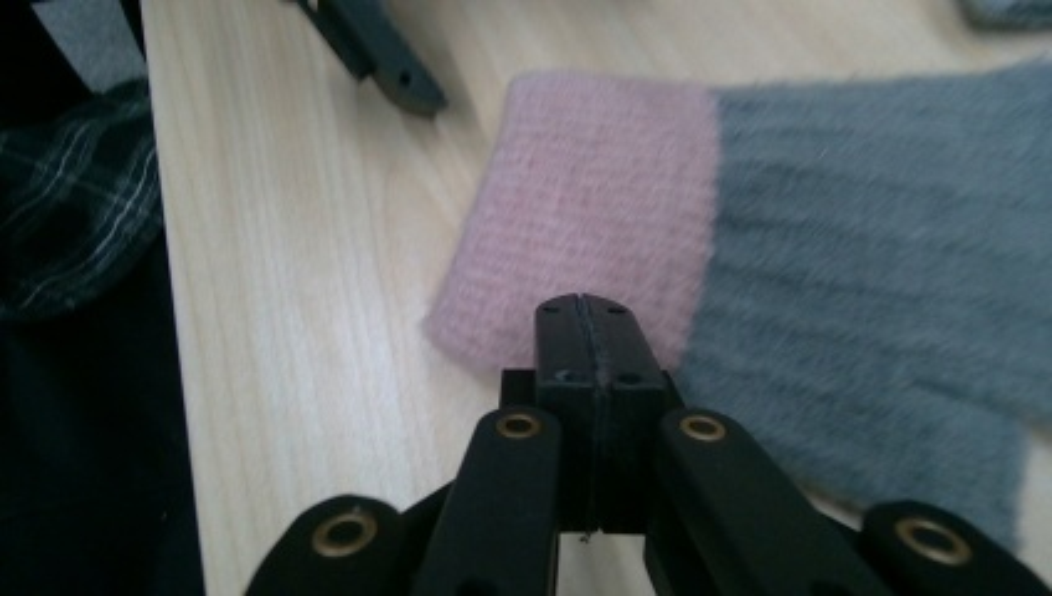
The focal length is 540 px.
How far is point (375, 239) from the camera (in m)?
0.144
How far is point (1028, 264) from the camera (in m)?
0.119
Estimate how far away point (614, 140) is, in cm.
14.1
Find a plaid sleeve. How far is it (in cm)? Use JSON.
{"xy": [73, 187], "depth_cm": 25.3}
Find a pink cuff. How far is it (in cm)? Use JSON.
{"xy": [584, 199], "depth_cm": 13.5}
